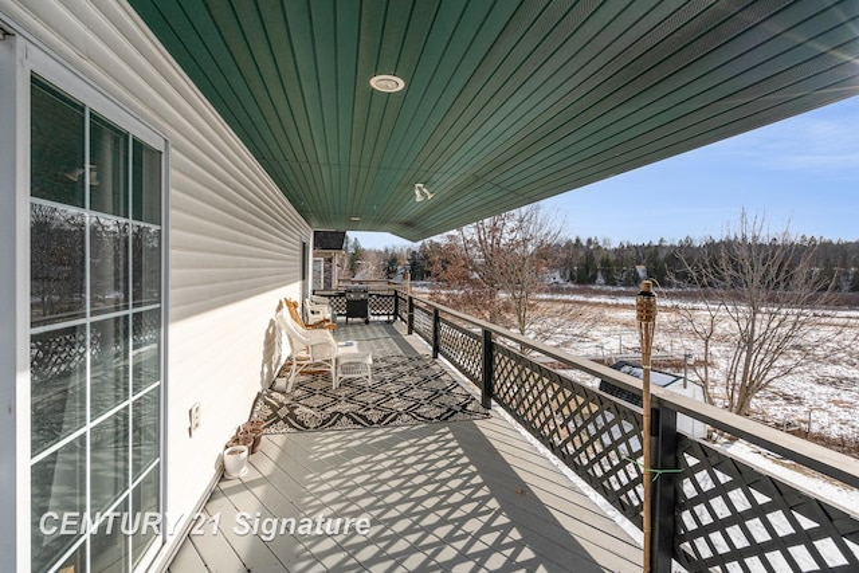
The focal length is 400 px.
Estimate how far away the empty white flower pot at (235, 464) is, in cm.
286.3
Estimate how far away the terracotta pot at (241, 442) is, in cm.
312.3
